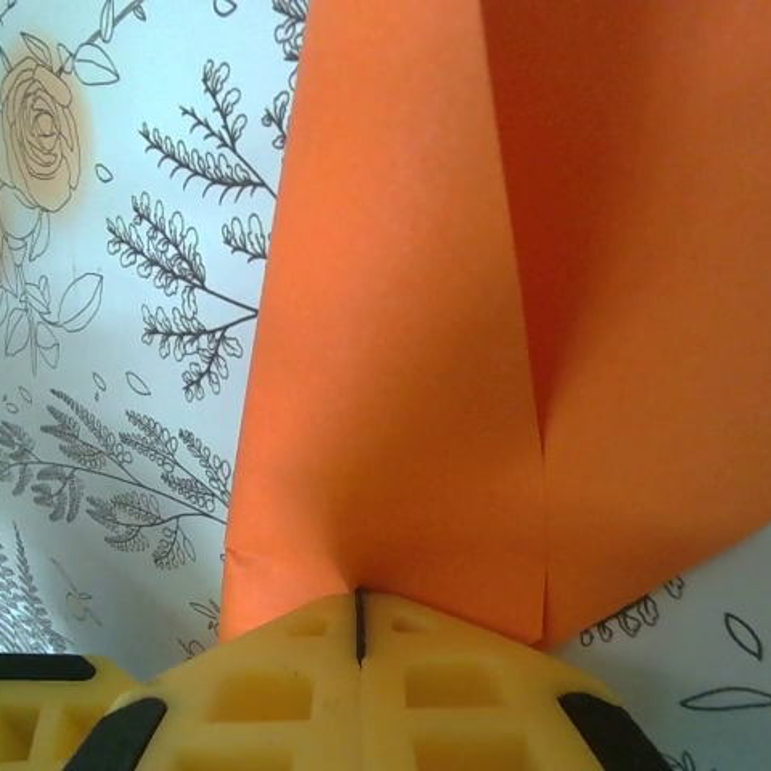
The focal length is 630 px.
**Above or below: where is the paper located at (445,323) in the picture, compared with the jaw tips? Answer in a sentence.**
In the picture, the paper located at (445,323) is above the jaw tips.

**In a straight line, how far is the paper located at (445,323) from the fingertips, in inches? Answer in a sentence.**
The Euclidean distance from the gripper fingertips to the paper located at (445,323) is 2.0 in.

